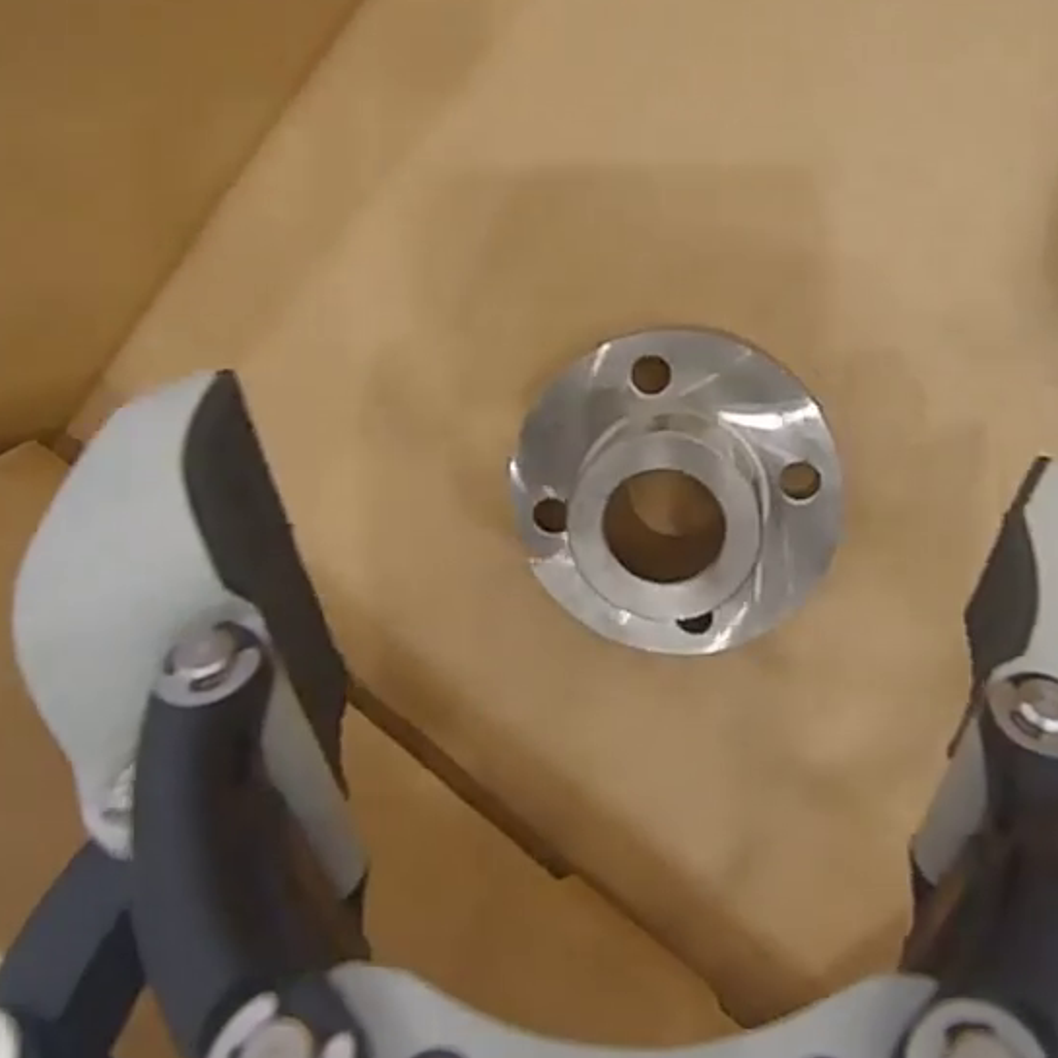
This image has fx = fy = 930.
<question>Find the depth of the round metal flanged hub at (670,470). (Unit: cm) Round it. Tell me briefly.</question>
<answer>The camera is separated from the round metal flanged hub at (670,470) by 16 cm.</answer>
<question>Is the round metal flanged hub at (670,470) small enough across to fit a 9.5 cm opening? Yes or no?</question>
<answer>Yes</answer>
